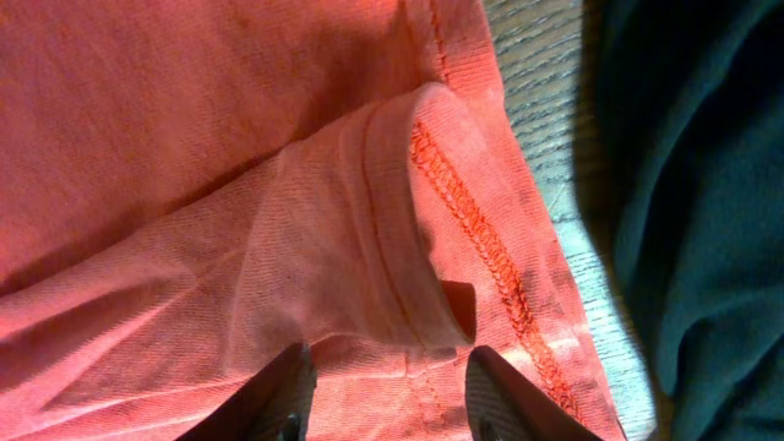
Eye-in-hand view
Q1. Would you say the end effector should go up or down, in its camera view, to point directly at the black garment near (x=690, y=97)?
A. up
B. down
A1. A

Q2. How far do the fingertips need to slide left or right to match up with the black garment?
A. left 5 centimeters
B. right 5 centimeters
A2. B

Q3. Depth reading at the black garment?
A. 53 centimeters
B. 7 centimeters
C. 27 centimeters
D. 14 centimeters
A3. B

